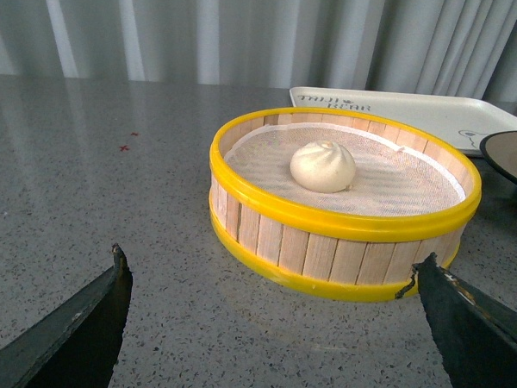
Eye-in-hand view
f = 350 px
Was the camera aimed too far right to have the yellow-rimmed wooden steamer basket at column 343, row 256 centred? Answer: No
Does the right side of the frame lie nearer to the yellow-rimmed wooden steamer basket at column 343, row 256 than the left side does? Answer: Yes
